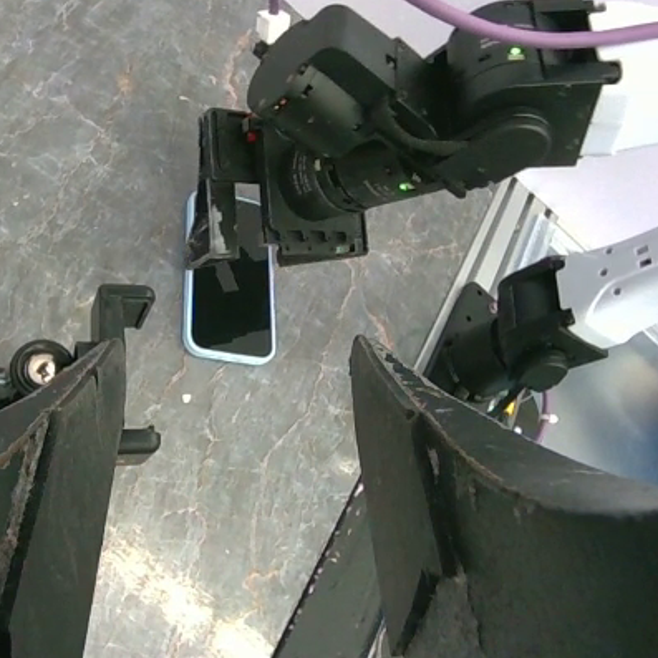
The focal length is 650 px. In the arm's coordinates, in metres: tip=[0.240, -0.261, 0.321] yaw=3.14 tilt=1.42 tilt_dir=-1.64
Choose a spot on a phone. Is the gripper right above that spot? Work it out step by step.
Phone: at (229, 295)
Going straight down, the gripper lands at: (31, 539)
Offset right in the picture ~ 0.125 m
Offset up in the picture ~ 0.188 m
Picture right, in the arm's axes = (cos(yaw), sin(yaw)) = (cos(3.14), sin(3.14)) = (-1.000, 0.002)
Picture up, in the arm's axes = (-sin(yaw), cos(yaw)) = (-0.002, -1.000)
Move = offset right * picture right + offset up * picture up = 0.125 * (-1.000, 0.002) + 0.188 * (-0.002, -1.000) = (-0.125, -0.188) m
Goal = tip + move = (0.240, -0.261) + (-0.125, -0.188) = (0.115, -0.449) m
Length of the move = sqrt((-0.125)**2 + (-0.188)**2) = 0.226 m
Lined up (within 0.02 m)? 0.226 >= 0.02, so no
